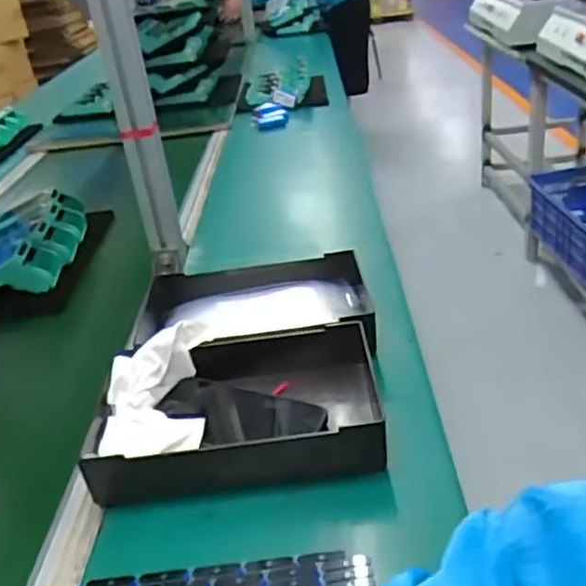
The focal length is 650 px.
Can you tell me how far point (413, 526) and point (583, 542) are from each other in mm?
331

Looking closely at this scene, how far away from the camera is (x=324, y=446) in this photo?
54.1 centimetres

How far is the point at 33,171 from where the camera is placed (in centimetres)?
166.0

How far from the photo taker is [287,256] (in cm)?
212.1

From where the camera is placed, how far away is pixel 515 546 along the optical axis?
0.313 m

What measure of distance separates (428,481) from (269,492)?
0.154 m

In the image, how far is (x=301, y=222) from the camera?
204.5 centimetres

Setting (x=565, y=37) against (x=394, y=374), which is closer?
(x=394, y=374)

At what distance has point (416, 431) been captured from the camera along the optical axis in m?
0.639

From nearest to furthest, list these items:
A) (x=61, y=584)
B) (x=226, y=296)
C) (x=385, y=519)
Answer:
(x=61, y=584) → (x=385, y=519) → (x=226, y=296)

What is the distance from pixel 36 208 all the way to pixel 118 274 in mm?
206

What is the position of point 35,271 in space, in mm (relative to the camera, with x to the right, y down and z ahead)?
(-359, -31, 939)

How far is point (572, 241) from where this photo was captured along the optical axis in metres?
1.839

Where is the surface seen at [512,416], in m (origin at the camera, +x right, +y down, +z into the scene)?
(0.604, 0.337, 1.766)

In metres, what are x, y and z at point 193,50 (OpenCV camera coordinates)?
(-0.280, -0.685, 1.859)

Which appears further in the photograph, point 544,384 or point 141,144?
point 544,384

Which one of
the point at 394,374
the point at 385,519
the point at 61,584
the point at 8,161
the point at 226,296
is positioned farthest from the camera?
the point at 8,161

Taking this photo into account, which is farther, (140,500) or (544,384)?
(544,384)

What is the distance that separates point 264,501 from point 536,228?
5.839 ft

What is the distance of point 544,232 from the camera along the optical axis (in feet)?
6.719

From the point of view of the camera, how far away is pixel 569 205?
2189mm

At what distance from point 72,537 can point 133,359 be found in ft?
0.562

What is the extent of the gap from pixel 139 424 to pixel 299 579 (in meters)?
0.207
